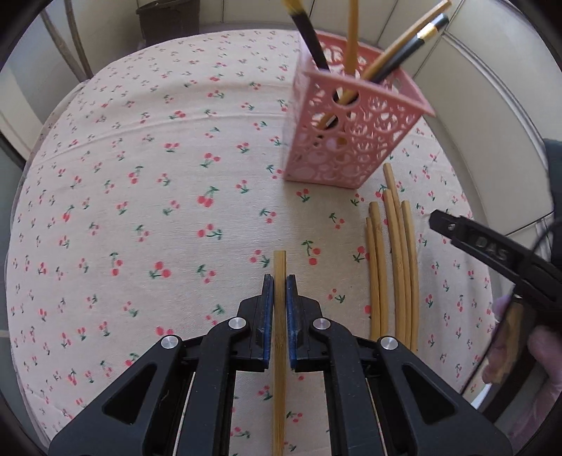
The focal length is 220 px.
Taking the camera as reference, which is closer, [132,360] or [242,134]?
[132,360]

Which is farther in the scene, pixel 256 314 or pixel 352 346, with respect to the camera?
pixel 256 314

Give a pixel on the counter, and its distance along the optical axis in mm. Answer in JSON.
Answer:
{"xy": [141, 210], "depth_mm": 147}

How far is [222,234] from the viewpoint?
15.2cm

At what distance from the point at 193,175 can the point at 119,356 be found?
0.158m

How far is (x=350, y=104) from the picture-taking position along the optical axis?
96mm

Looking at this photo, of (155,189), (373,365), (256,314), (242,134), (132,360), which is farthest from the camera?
(242,134)

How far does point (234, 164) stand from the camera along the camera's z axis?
0.172 meters

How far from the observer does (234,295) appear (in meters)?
0.139

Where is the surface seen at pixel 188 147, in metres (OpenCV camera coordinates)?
(-0.082, -0.073, 0.172)

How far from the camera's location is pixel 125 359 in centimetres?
10.7

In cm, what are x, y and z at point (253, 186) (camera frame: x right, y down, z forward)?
(-2.2, -3.3, 16.8)

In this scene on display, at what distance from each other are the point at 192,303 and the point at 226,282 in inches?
1.10

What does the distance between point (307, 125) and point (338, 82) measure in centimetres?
3.5

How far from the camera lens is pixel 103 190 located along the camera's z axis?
146 mm

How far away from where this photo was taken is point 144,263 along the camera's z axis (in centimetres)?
13.5

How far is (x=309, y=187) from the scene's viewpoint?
17.5 centimetres

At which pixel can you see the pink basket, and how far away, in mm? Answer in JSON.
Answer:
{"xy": [352, 140], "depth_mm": 122}

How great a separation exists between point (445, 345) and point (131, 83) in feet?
1.594
